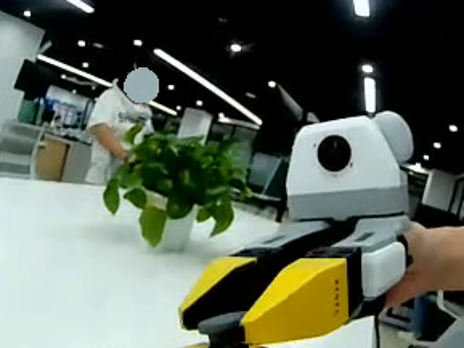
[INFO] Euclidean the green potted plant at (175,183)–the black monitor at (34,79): 373.9 cm.
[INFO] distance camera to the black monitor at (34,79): 345.1 cm.
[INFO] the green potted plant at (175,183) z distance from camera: 75.5 cm.
